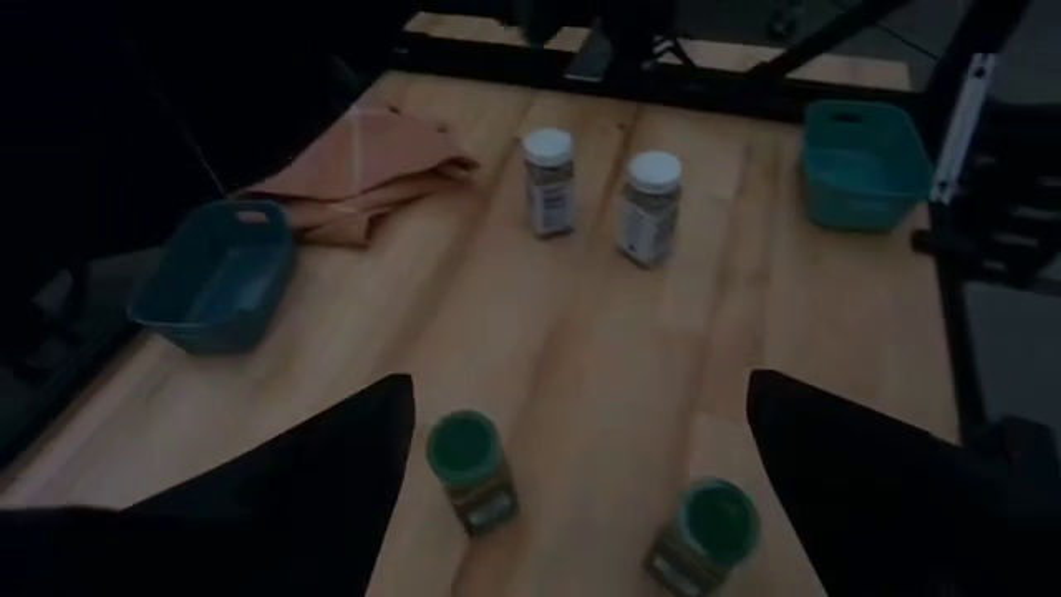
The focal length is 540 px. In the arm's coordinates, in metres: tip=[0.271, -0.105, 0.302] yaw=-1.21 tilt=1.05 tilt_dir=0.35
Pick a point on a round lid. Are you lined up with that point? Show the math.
Round lid: at (717, 514)
Where the gripper would land if lowered vertically: below the image
Error right in the image ≈ 0.089 m
Error up in the image ≈ 0.043 m
Image right, in the arm's axes = (cos(yaw), sin(yaw)) = (cos(-1.21), sin(-1.21)) = (0.353, -0.936)
Image up, in the arm's axes = (-sin(yaw), cos(yaw)) = (0.936, 0.353)
Move = error right × image right + error up × image up = 0.089 × (0.353, -0.936) + 0.043 × (0.936, 0.353) = (0.072, -0.068) m
Goal = tip + move = (0.271, -0.105) + (0.072, -0.068) = (0.343, -0.173) m
Distance to move = √(0.072² + (-0.068)²) = 0.099 m
Lined up (within 0.02 m)? 0.099 ≥ 0.02, so no
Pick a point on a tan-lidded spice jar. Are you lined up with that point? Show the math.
Tan-lidded spice jar: at (547, 143)
Where the gripper would land if lowered vertically: below the image
Error right in the image ≈ 0.003 m
Error up in the image ≈ 0.377 m
Image right, in the arm's axes = (cos(yaw), sin(yaw)) = (cos(-1.21), sin(-1.21)) = (0.353, -0.936)
Image up, in the arm's axes = (-sin(yaw), cos(yaw)) = (0.936, 0.353)
Move = error right × image right + error up × image up = 0.003 × (0.353, -0.936) + 0.377 × (0.936, 0.353) = (0.354, 0.130) m
Goal = tip + move = (0.271, -0.105) + (0.354, 0.130) = (0.625, 0.025) m
Distance to move = √(0.354² + 0.130²) = 0.377 m
Lined up (within 0.02 m)? 0.377 ≥ 0.02, so no
